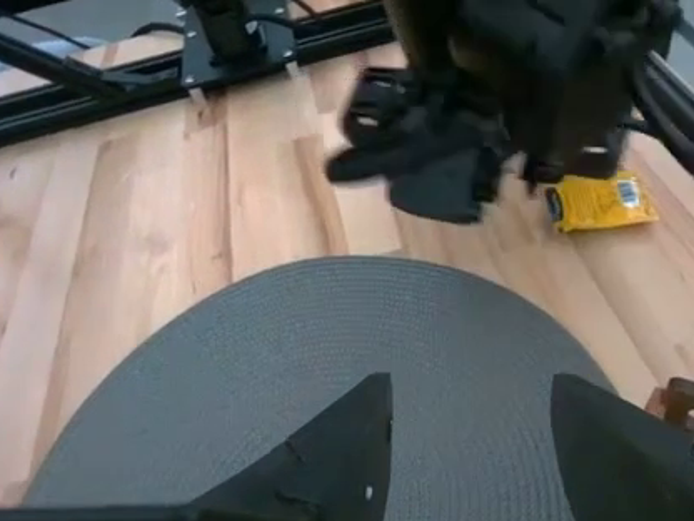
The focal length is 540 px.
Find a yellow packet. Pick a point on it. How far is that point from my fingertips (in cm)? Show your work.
Where the fingertips would meet: pixel (478, 395), depth ≈ 10.9 cm
Yellow packet: pixel (591, 202), depth ≈ 40.6 cm
Ahead = object depth - fingertip depth = 40.6 - 10.9 = 29.7 cm
Right of the fingertips ≈ 11.4 cm
Down from the fingertips ≈ -9.4 cm
Straight-line distance = √(ahead² + right² + down²) = √(29.7² + 11.4² + (-9.4)²) = 33.2 cm
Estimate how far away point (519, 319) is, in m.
0.361
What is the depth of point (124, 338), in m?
0.399
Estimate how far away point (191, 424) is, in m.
0.347
